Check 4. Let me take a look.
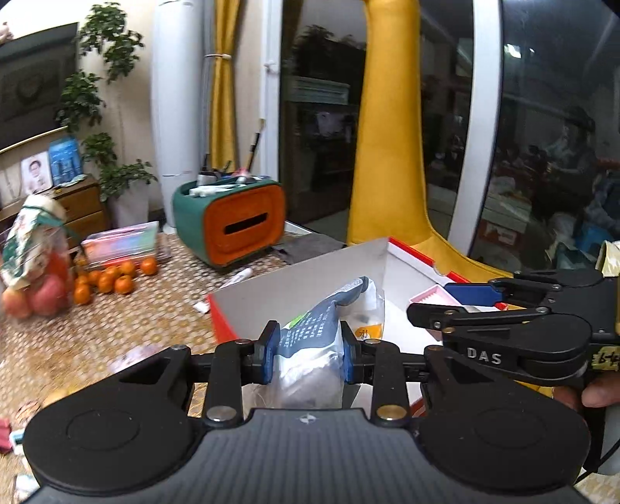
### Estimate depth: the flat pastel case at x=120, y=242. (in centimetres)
Estimated at 50.6 cm.

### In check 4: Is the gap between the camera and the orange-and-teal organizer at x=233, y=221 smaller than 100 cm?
yes

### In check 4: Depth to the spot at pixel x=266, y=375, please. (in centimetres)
10.0 cm from the camera.

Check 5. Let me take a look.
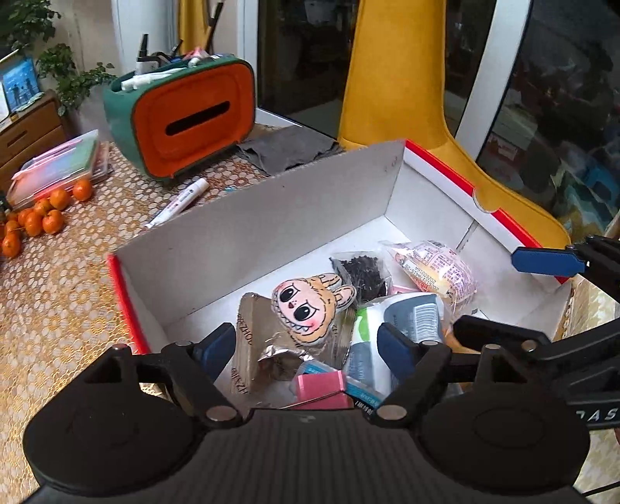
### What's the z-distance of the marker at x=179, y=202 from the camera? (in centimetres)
31.8 cm or so.

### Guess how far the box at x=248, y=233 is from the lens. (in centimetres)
About 22.1 cm from the camera.

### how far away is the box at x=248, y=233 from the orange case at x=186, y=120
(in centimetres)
About 20.5 cm apart.

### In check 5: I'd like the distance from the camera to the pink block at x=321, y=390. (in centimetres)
Approximately 16.7 cm.

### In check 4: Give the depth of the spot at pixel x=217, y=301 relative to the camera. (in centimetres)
It's about 30.0 cm away.

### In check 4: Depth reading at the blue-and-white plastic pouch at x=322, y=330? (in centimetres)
That's 12.1 cm.

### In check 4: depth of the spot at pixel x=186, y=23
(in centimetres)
108.3 cm.

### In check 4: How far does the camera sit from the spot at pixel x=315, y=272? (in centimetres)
The spot at pixel x=315, y=272 sits about 36.7 cm away.

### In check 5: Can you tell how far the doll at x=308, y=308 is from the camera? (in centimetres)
Around 18.6 cm.

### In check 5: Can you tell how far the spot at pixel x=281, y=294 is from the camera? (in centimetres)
It's roughly 19.8 cm from the lens.

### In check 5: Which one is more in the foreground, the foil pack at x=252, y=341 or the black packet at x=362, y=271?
Pretty sure it's the foil pack.

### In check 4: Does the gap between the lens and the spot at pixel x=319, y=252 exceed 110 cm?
no

